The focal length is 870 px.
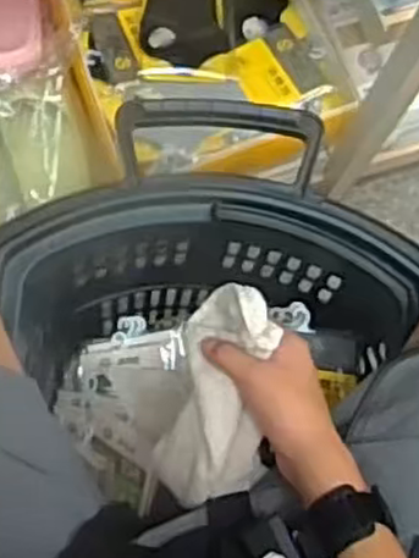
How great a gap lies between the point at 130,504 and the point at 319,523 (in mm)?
239

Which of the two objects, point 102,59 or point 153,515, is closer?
point 153,515

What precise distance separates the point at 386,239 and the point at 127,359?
278 mm

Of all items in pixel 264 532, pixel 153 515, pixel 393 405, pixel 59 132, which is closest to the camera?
pixel 264 532

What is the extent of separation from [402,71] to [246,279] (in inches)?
9.18

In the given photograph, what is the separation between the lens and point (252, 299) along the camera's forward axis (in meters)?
0.632

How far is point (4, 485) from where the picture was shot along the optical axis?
0.570 meters

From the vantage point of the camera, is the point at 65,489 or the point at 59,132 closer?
the point at 65,489

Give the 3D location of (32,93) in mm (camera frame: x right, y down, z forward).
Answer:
(-195, -204, 951)

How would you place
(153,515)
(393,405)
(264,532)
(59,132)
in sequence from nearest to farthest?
(264,532), (393,405), (153,515), (59,132)

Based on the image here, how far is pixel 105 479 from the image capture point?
2.540 ft

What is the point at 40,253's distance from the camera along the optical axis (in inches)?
27.58

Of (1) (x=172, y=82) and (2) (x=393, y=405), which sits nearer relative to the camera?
(2) (x=393, y=405)

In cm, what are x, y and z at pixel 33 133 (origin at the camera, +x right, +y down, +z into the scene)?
(-19.5, -16.1, 95.7)

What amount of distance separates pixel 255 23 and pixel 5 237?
1.501 feet

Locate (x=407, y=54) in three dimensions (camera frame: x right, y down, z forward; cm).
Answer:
(16.7, -19.0, 75.7)

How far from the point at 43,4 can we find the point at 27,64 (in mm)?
134

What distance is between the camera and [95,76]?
3.147 feet

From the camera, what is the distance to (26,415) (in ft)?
1.930

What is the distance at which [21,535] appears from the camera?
0.569 meters

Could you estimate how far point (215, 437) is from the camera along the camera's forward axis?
619 millimetres

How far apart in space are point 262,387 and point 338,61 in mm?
519

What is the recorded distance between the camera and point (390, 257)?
724 mm
